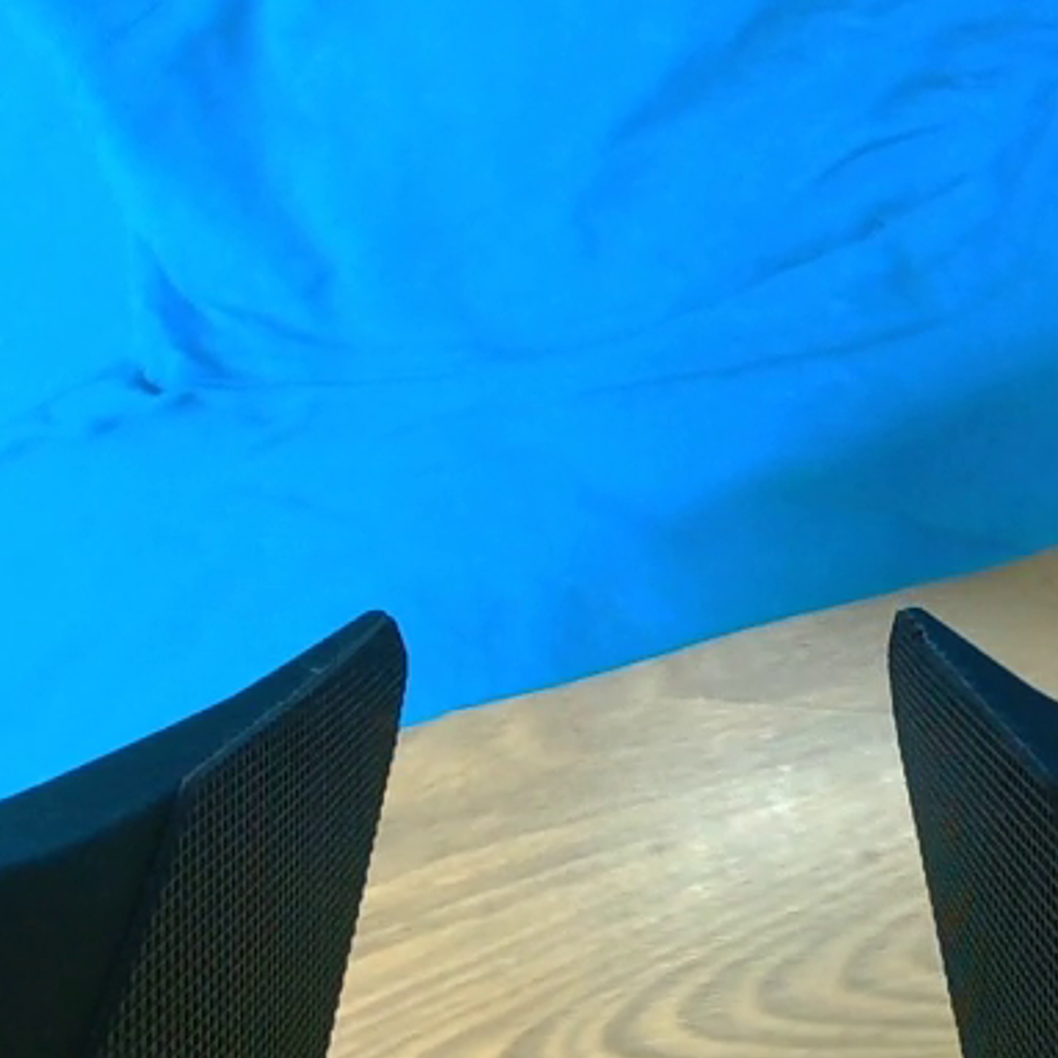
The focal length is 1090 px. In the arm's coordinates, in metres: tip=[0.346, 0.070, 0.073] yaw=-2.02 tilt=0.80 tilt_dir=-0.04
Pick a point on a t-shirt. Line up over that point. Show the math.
T-shirt: pixel (672, 238)
Where the gripper would land: (769, 556)
Gap right in the picture ≈ -0.018 m
Gap up in the picture ≈ 0.058 m
Picture right, in the arm's axes = (cos(yaw), sin(yaw)) = (cos(-2.02), sin(-2.02)) = (-0.434, -0.901)
Picture up, in the arm's axes = (-sin(yaw), cos(yaw)) = (0.901, -0.434)
Move = gap right * picture right + gap up * picture up = -0.018 * (-0.434, -0.901) + 0.058 * (0.901, -0.434) = (0.060, -0.009) m
New position = tip + move = (0.346, 0.070) + (0.060, -0.009) = (0.406, 0.061) m
Length of the move = sqrt(0.060^2 + (-0.009)^2) = 0.061 m
Lined up before moving (within 0.02 m)? 0.061 >= 0.02, so no
